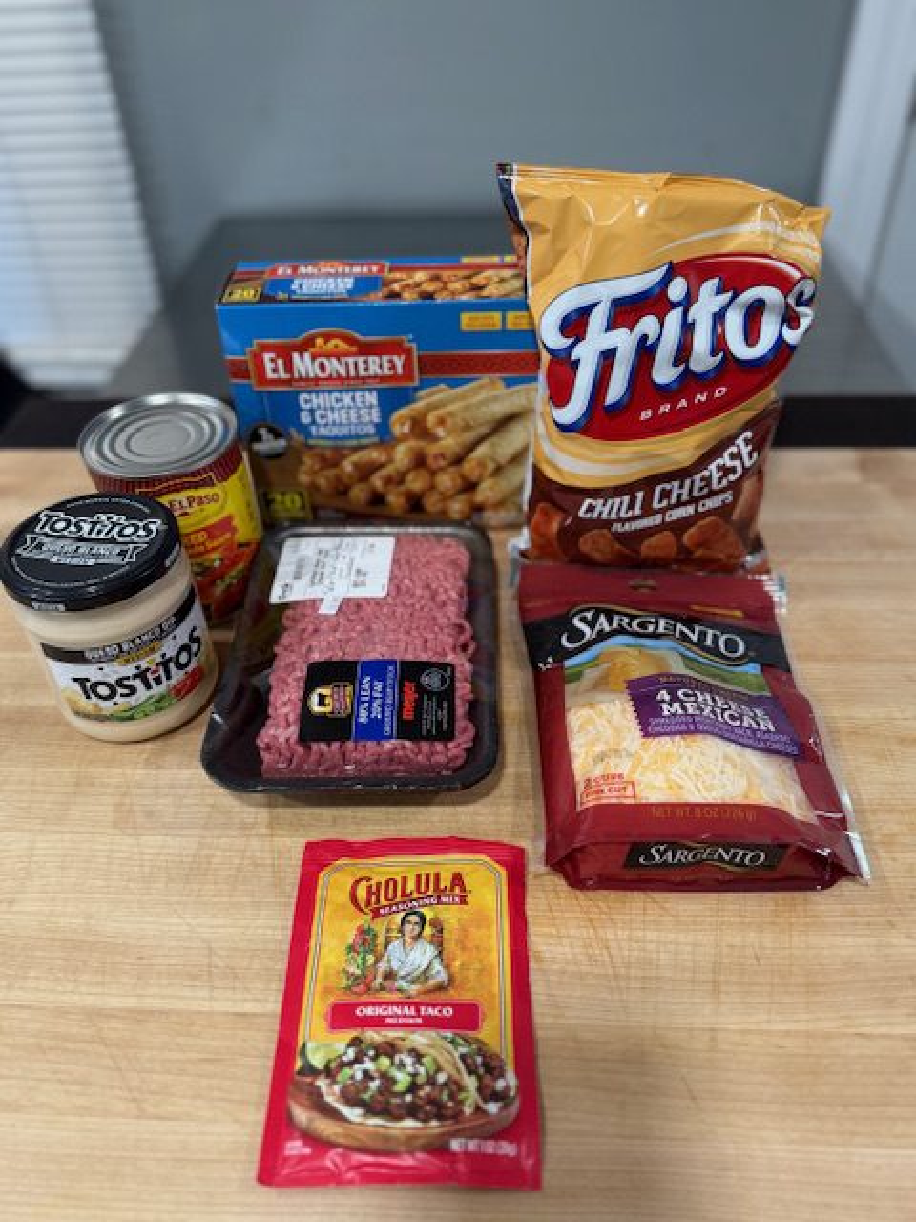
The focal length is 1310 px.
Quick one: depth of the red seasoning packet near column 407, row 1022?
1) 543 mm 2) 986 mm
Answer: 1) 543 mm
From where the camera sits, does the el monterey box near column 382, row 386 lie nearer than the surface at column 590, row 986?
1) No 2) Yes
Answer: 1) No
Is the surface at column 405, row 289 in excess of 1000 mm from the lens?
1) Yes 2) No
Answer: 2) No
